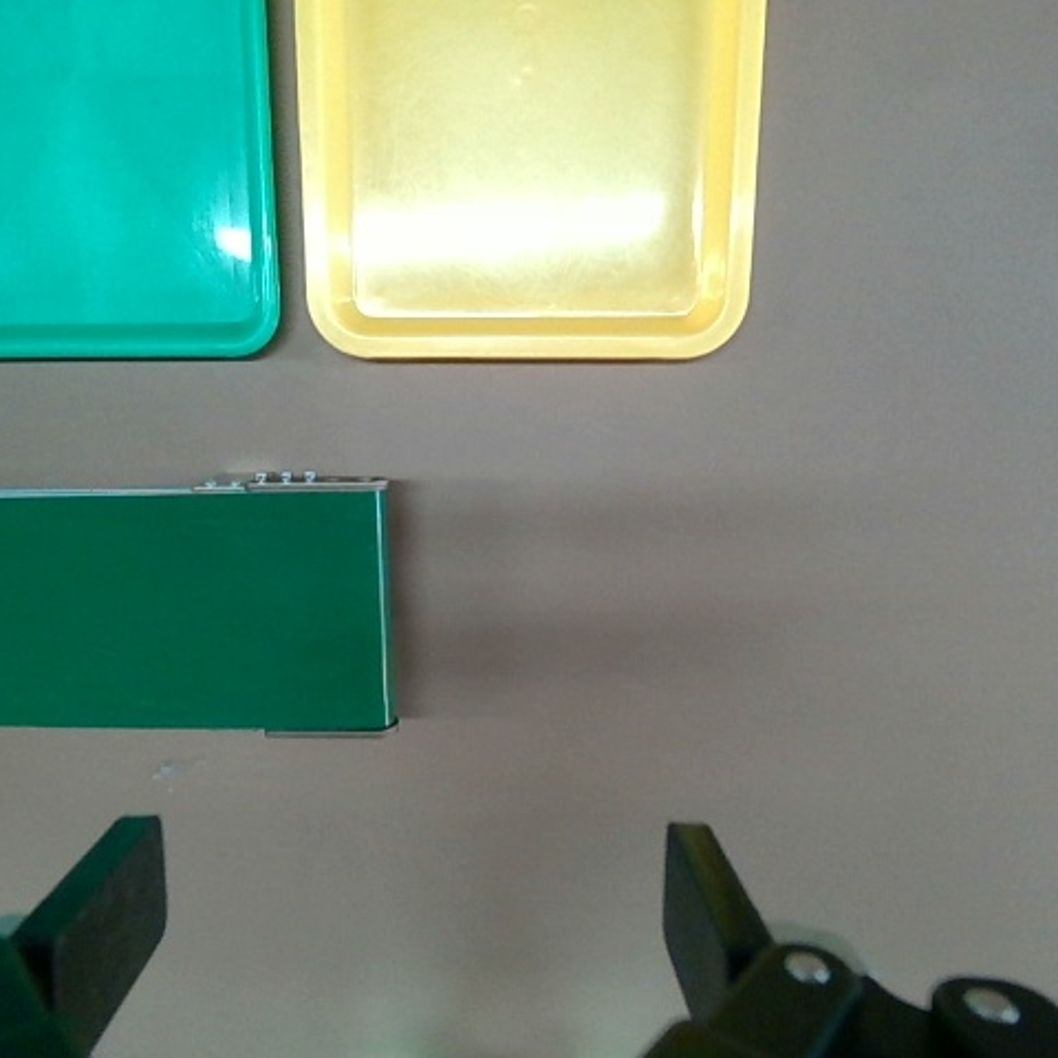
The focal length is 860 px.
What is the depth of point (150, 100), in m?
0.522
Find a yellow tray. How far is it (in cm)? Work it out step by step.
Position in the image: (530, 170)
Edge pixels: (305, 179), (752, 179)
Size in pixels = 752 - 305 = 447 px
Real size: about 26.3 cm
Depth = focal length * real size / size in pixels = 860 * 26.3 / 447 = 50.6 cm
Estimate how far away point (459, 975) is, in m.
0.646
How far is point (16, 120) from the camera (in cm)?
52.8
